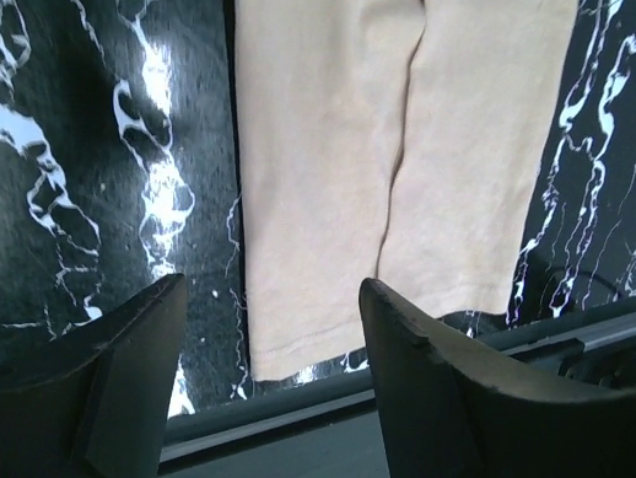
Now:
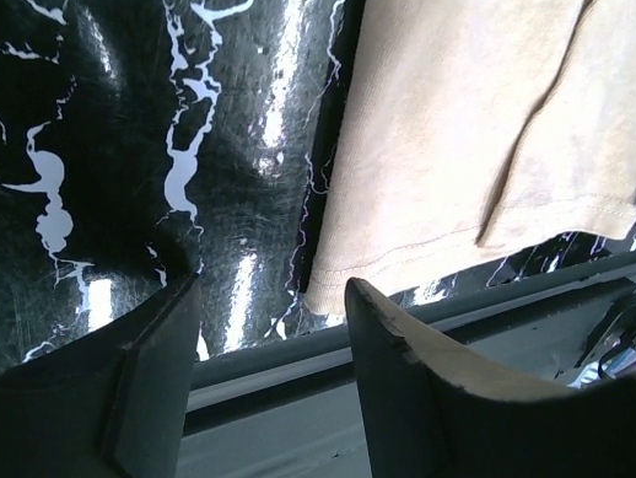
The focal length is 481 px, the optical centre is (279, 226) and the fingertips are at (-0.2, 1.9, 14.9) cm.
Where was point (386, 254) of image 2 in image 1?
[297, 339]
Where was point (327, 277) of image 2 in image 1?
[258, 356]
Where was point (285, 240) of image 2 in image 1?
[229, 337]
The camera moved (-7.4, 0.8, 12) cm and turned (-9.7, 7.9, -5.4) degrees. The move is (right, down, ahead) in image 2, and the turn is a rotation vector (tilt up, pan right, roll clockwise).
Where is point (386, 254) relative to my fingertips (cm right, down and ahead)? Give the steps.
Same point in image 1: (297, 339)
Lens distortion: small
Without the rotation = (297, 339) rotated by (9.7, -7.9, 5.4) degrees = (224, 254)
Disparity in x = 224 − 386 = -162 px
Pixels from centre = 224 − 279 = -55 px
Depth = (focal length × move right − pixels from centre × move ahead) / disparity = (481 × (-7.4) − (-55) × 12) / (-162) = (-3559.4 − (-660)) / (-162) = -2899.4 / (-162) = 17.9 cm
Right of the camera = (x − centre x) × depth / focal length = (386 − 279) × 17.9 / 481 = 4.0 cm
Down from the camera = (y − centre y) × depth / focal length = (254 − 226) × 17.9 / 481 = 1.0 cm
Offset = (right, down, depth) − fingertips = (4.0, 1.0, 17.9) − (-0.2, 1.9, 14.9) = (4.2, -0.9, 3.0) cm
Between the fingers? no
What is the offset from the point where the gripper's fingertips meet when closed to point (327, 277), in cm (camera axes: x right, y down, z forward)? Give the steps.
Same point in image 1: (258, 356)
Lens distortion: small
Without the rotation = (258, 356) rotated by (9.7, -7.9, 5.4) degrees = (184, 268)
Disparity in x = 184 − 327 = -143 px
Pixels from centre = 184 − 279 = -95 px
Depth = (focal length × move right − pixels from centre × move ahead) / disparity = (481 × (-7.4) − (-95) × 12) / (-143) = (-3559.4 − (-1140)) / (-143) = -2419.4 / (-143) = 16.9 cm
Right of the camera = (x − centre x) × depth / focal length = (327 − 279) × 16.9 / 481 = 1.7 cm
Down from the camera = (y − centre y) × depth / focal length = (277 − 226) × 16.9 / 481 = 1.8 cm
Offset = (right, down, depth) − fingertips = (1.7, 1.8, 16.9) − (-0.2, 1.9, 14.9) = (1.9, -0.1, 2.0) cm
Between the fingers? maybe
